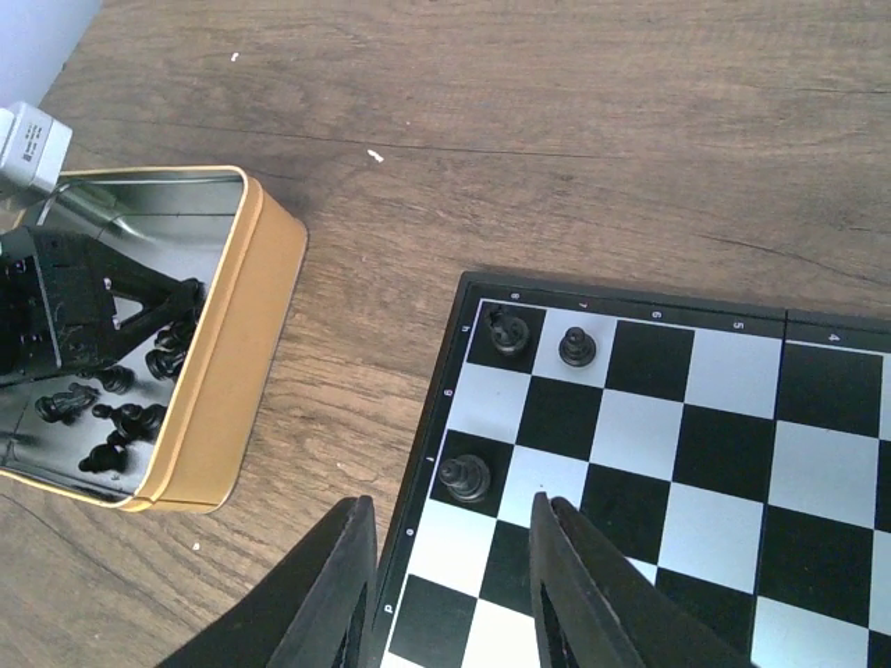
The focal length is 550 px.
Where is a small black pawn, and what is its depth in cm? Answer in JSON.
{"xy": [577, 347], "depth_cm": 22.4}
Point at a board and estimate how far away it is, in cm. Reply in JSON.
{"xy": [719, 439], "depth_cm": 20.7}
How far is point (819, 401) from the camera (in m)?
0.201
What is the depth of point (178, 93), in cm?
43.1
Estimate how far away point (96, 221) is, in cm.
38.8
